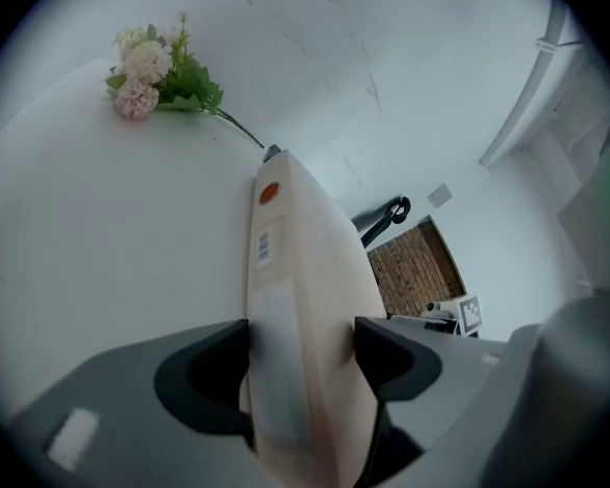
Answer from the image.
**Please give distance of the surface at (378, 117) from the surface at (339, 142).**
5 inches

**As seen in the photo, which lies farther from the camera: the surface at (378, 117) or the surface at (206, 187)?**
the surface at (378, 117)

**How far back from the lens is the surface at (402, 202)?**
39 inches

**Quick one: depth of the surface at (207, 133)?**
7 inches

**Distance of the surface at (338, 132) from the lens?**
14 inches

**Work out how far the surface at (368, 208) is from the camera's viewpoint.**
39 inches

